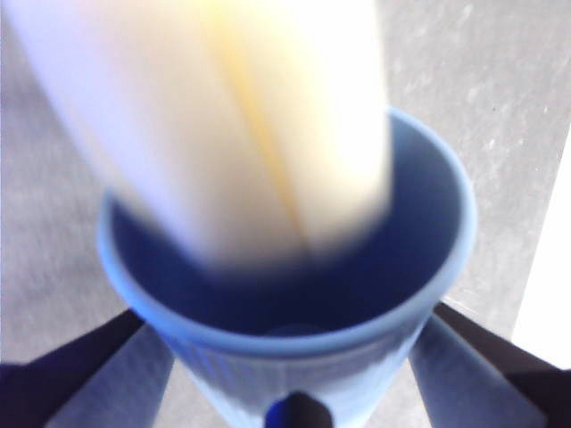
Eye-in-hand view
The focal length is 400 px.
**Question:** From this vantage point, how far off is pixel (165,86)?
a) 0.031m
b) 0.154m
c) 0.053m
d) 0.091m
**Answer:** b

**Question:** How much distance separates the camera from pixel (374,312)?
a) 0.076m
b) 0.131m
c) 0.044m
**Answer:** b

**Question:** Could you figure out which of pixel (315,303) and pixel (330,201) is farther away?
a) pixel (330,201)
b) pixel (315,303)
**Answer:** b

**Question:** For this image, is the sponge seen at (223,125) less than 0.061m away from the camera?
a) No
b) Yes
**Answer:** a

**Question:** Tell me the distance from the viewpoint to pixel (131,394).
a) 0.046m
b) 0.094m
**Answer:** b

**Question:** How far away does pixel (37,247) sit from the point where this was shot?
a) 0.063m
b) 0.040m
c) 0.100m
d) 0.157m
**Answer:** d

